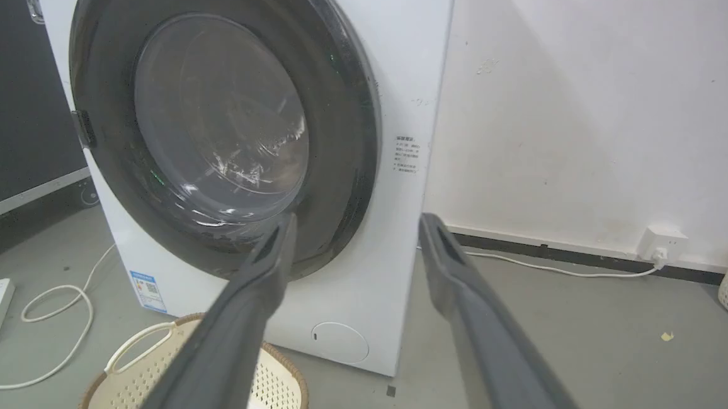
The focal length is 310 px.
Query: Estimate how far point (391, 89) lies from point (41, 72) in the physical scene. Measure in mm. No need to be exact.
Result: 1226
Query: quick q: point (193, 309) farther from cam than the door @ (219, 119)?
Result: Yes
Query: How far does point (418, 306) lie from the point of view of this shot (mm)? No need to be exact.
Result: 802
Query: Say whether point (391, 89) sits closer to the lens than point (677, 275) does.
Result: Yes
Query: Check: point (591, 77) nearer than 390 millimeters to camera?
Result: No
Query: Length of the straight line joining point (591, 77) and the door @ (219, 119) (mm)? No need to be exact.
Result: 858
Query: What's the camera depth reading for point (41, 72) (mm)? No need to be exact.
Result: 889
